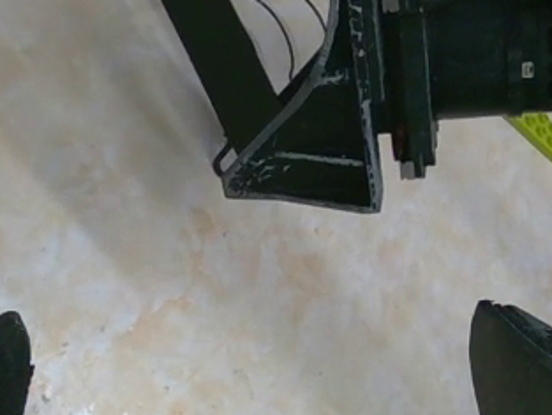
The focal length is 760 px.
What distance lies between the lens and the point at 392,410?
497 mm

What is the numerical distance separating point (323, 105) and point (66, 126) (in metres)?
0.159

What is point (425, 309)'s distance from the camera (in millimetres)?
544

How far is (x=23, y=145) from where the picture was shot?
395 mm

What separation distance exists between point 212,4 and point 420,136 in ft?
0.513

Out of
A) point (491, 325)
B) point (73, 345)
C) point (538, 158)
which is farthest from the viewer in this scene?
point (538, 158)

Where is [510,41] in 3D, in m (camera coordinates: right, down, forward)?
(0.099, -0.070, 0.324)

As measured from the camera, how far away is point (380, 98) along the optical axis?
31.6cm

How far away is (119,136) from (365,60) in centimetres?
17.6

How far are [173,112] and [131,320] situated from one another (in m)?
0.131

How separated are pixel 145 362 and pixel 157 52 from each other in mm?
188

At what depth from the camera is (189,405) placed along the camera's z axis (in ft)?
1.341

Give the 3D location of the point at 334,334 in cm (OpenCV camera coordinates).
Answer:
(3.7, 8.1, 48.6)

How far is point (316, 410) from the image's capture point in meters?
0.459

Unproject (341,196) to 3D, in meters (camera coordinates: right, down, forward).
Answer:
(0.029, -0.005, 0.348)

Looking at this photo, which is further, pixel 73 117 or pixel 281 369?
pixel 281 369

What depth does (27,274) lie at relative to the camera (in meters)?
0.376

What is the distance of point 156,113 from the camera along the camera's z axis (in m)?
0.452

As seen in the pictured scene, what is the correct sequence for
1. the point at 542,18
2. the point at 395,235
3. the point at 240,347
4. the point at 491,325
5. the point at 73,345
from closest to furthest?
the point at 491,325, the point at 542,18, the point at 73,345, the point at 240,347, the point at 395,235

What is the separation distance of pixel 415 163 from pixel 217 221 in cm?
14.9

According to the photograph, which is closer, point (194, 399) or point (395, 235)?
point (194, 399)

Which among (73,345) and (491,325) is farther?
(73,345)

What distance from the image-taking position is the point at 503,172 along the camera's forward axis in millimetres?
651
